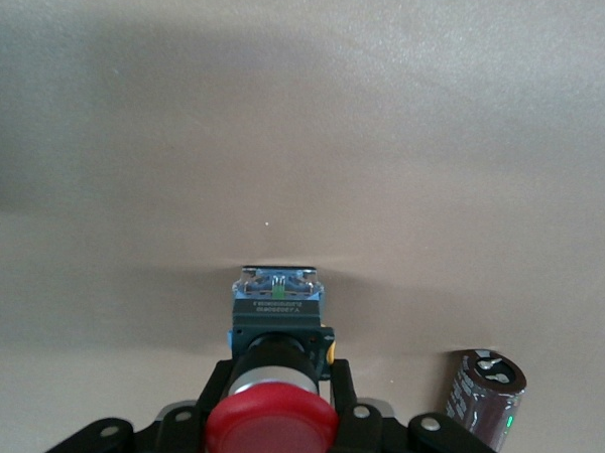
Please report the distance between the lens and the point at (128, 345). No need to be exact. 187 millimeters
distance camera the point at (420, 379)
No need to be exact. 205 millimeters
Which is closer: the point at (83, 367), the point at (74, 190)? The point at (74, 190)
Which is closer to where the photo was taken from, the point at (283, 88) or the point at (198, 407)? The point at (198, 407)
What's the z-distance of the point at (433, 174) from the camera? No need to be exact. 160 millimeters
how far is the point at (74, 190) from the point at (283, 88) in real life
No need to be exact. 93 millimeters
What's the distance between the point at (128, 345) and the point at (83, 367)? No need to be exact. 28 millimeters
